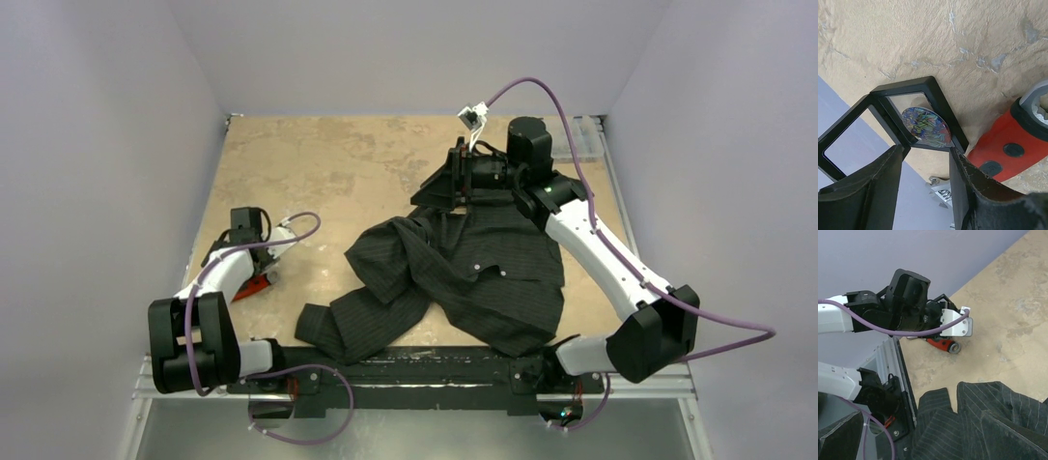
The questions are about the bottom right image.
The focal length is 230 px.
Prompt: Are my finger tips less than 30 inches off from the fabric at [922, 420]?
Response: yes

